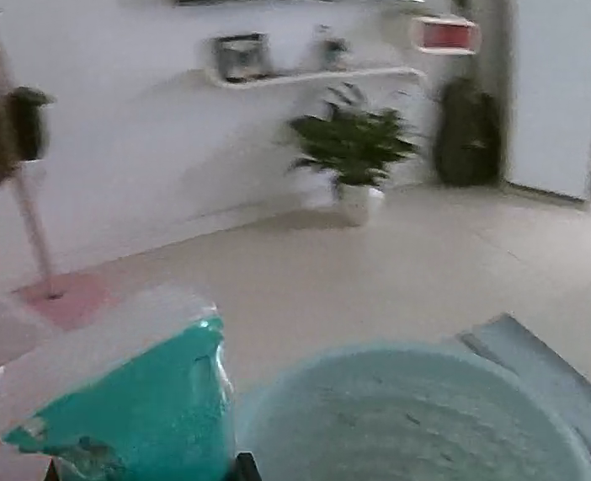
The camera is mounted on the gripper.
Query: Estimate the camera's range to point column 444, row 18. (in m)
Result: 2.10
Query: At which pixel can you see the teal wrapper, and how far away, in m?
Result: column 148, row 447, 0.09 m
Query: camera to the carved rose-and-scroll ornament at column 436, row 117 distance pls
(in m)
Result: Not in the image.
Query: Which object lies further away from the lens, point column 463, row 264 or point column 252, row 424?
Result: point column 463, row 264
